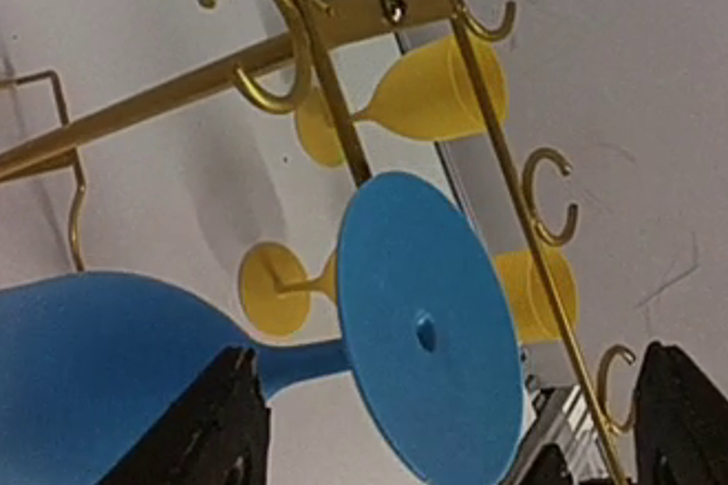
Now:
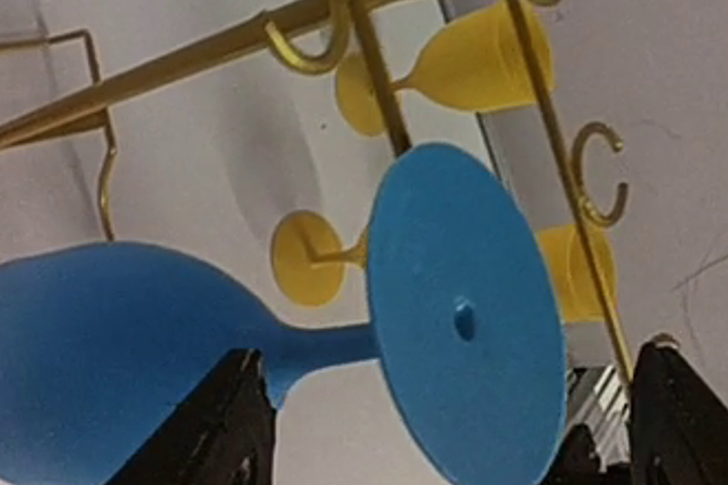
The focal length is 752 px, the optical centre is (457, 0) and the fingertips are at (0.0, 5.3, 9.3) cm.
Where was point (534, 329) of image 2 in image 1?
[492, 341]
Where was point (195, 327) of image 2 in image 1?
[171, 352]
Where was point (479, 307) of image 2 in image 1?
[439, 320]
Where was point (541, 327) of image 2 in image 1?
[498, 339]
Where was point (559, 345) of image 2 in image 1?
[515, 357]
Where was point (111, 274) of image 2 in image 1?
[90, 302]
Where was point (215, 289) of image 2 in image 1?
[190, 316]
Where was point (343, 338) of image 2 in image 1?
[315, 354]
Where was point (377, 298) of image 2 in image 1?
[347, 314]
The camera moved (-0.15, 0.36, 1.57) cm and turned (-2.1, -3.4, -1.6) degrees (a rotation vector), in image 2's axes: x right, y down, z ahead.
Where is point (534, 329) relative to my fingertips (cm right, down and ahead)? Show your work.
Same point in image 1: (492, 341)
Lens distortion: too large to triangulate
Depth by eye ≈ 15.7 cm
Right of the camera ≈ 1.7 cm
Down from the camera ≈ 7.4 cm
Offset = (right, down, depth) - fingertips = (1.7, 7.4, 15.7) - (0.0, 5.3, 9.3) = (1.7, 2.1, 6.4) cm
Between the fingers? no
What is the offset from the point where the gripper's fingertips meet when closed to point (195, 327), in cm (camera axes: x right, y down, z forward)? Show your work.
Same point in image 1: (171, 352)
Lens distortion: too large to triangulate
Depth by eye ≈ 15.3 cm
Right of the camera ≈ -6.0 cm
Down from the camera ≈ 7.5 cm
Offset = (right, down, depth) - fingertips = (-6.0, 7.5, 15.3) - (0.0, 5.3, 9.3) = (-6.0, 2.2, 6.0) cm
Between the fingers? no
